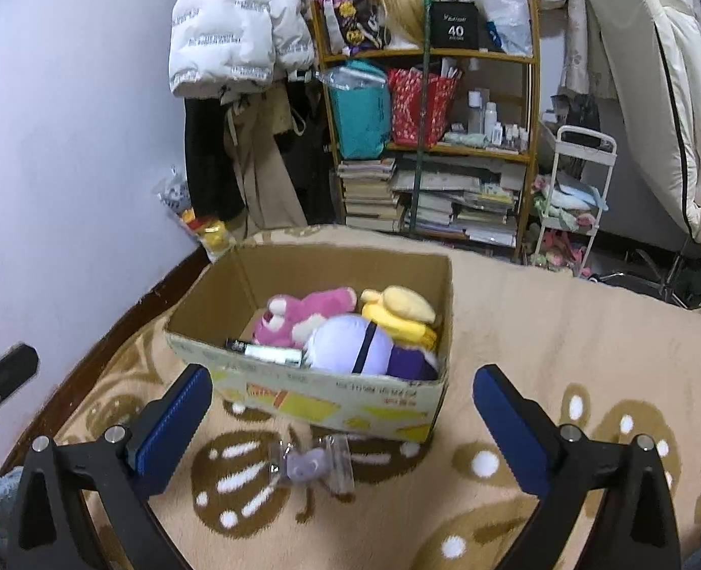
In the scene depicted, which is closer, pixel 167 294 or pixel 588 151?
pixel 588 151

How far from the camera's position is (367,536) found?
19.9cm

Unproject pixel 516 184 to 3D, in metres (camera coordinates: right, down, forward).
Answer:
(0.582, -0.344, 0.936)

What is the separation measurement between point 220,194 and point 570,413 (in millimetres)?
1095

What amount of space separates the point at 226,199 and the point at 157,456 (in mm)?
1070

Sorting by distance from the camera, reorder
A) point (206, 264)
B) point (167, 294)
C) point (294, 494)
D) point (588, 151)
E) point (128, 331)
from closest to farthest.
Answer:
point (294, 494)
point (588, 151)
point (128, 331)
point (167, 294)
point (206, 264)

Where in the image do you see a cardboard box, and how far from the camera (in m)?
(324, 390), 0.218 m

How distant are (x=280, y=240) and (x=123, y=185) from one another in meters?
0.786

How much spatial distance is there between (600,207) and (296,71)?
1.014 metres

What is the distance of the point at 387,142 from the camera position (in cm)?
94.9

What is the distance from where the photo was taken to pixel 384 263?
1.011 ft

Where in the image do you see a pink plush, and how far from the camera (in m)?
(304, 315), 0.321 m

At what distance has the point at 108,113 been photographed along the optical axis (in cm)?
71.0

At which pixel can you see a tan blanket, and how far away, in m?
[546,347], 0.319 m

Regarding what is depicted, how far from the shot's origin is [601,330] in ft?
1.045

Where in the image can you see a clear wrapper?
(312,464)

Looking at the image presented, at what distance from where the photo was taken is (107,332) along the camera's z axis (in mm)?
925

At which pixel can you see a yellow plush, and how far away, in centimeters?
(400, 311), 25.4 centimeters

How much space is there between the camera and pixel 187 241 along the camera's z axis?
1211mm

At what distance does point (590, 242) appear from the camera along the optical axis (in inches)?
29.34

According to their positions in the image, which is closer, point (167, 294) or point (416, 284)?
point (416, 284)

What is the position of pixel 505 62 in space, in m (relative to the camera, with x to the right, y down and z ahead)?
(0.572, -0.801, 0.816)
